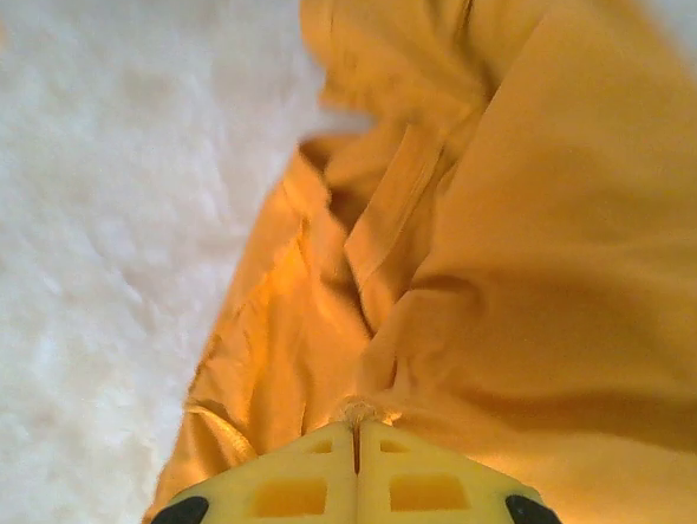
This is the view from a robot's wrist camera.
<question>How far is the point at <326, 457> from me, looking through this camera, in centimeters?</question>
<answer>7.5</answer>
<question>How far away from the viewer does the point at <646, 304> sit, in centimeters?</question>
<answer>21.2</answer>
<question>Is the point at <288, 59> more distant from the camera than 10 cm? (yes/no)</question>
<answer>yes</answer>
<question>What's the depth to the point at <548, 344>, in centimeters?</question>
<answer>22.0</answer>
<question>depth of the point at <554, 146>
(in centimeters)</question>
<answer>22.9</answer>
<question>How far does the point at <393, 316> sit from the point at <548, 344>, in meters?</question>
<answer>0.075</answer>
